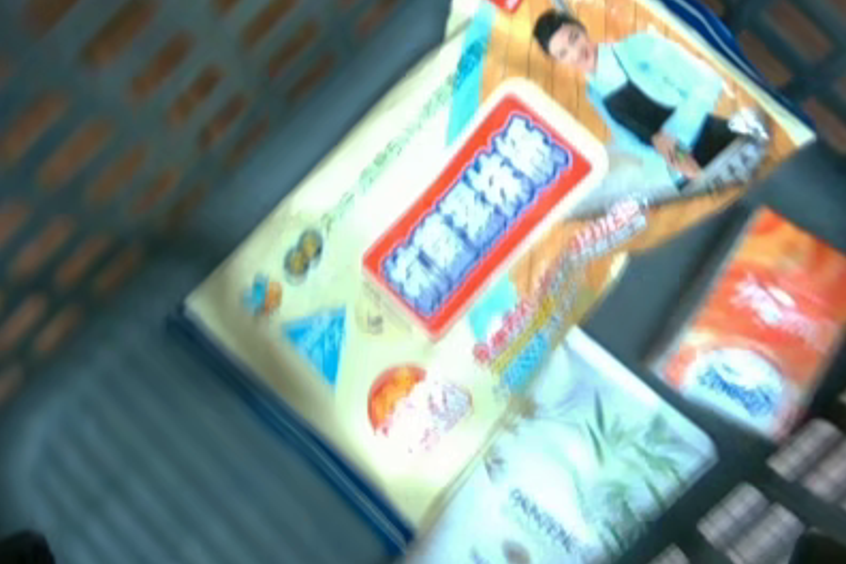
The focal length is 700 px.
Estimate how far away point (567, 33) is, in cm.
26.4
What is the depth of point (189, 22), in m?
0.200
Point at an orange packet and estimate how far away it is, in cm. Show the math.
Location: (793, 291)
Edge pixels: (716, 409), (823, 242)
Size in the image = √((823 - 716)² + (409 - 242)²) = 198 px
Physical size ≈ 7.4 cm
Distance from the camera = focal length × physical size / size in the image = 700 × 7.4 / 198 = 26.2 cm
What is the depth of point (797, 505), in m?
0.235
